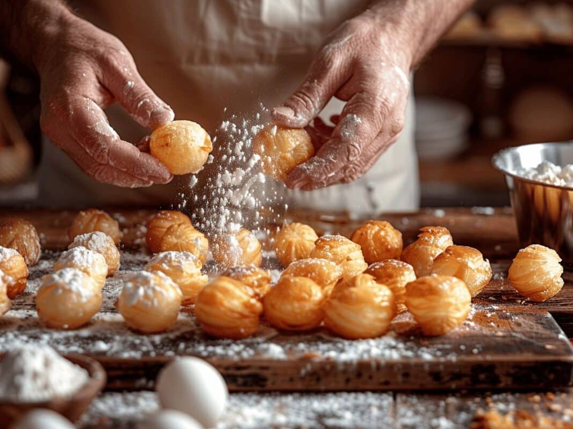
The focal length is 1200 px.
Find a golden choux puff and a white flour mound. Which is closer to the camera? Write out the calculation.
Golden choux puff: pixel (359, 308), depth ≈ 85.6 cm
White flour mound: pixel (24, 377), depth ≈ 75.2 cm
Compare the depths: 75.2 < 85.6
Closer to the camera: white flour mound
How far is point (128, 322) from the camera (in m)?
0.876
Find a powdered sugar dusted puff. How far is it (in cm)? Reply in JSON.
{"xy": [149, 302], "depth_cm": 86.4}
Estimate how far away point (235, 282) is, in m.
0.878
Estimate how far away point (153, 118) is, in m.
0.997
